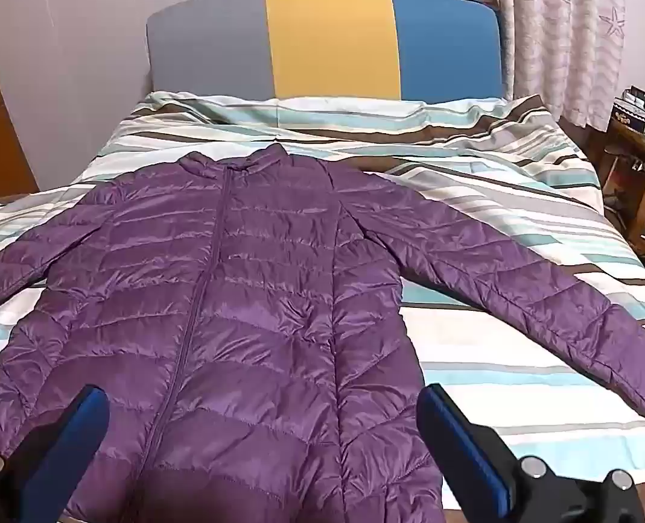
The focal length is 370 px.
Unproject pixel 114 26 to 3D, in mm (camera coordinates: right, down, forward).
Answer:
(-760, -955, 1074)

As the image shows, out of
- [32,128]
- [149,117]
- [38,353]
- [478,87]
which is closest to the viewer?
[38,353]

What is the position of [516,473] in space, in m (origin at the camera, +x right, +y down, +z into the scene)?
(0.051, 0.051, 0.072)

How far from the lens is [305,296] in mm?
354

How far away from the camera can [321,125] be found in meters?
1.01

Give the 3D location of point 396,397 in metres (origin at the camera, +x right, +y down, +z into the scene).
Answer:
(0.059, 0.103, 0.268)

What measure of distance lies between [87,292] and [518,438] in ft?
1.45

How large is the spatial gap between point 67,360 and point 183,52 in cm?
103.3

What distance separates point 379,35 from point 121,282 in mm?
1044

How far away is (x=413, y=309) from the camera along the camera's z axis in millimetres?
413

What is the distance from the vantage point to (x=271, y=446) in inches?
8.69

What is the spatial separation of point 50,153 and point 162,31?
3.219ft

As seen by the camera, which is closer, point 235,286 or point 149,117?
point 235,286

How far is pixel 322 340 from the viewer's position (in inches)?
12.53

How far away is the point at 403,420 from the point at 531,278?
292 millimetres

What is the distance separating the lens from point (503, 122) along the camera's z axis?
3.165 ft

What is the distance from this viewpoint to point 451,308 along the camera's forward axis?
0.41 metres

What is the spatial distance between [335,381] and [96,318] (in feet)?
0.71

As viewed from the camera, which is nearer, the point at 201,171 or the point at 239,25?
the point at 201,171

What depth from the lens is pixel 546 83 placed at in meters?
1.12

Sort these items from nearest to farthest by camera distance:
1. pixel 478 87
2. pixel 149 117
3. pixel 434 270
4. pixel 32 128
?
pixel 434 270 < pixel 149 117 < pixel 478 87 < pixel 32 128

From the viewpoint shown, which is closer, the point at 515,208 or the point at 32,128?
the point at 515,208

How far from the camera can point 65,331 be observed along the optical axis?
27.5 centimetres
